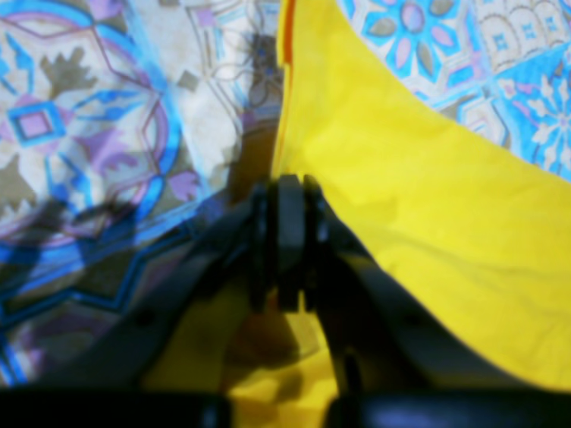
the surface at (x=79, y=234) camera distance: 11.1 centimetres
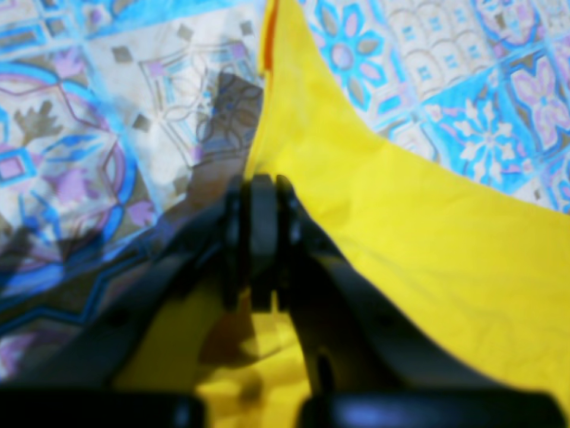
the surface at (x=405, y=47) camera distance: 22.2 centimetres
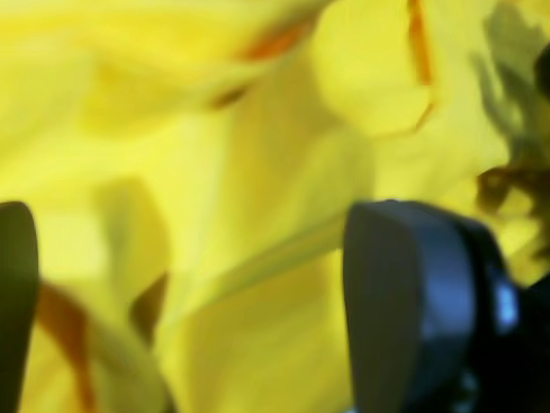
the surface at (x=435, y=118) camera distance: 29.5 centimetres
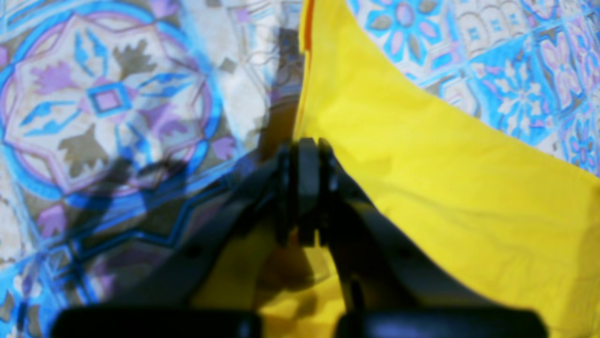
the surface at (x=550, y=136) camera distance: 22.3 centimetres
